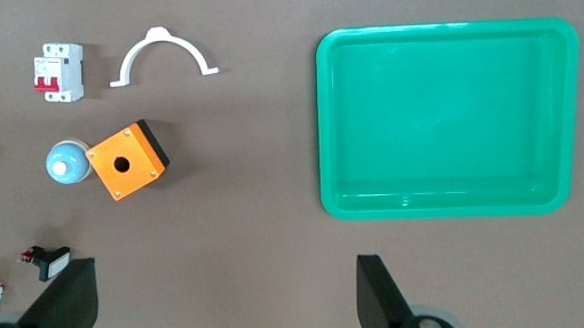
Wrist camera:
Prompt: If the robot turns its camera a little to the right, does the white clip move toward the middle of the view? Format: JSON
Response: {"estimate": "no"}

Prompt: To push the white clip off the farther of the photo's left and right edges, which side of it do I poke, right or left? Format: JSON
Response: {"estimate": "left"}

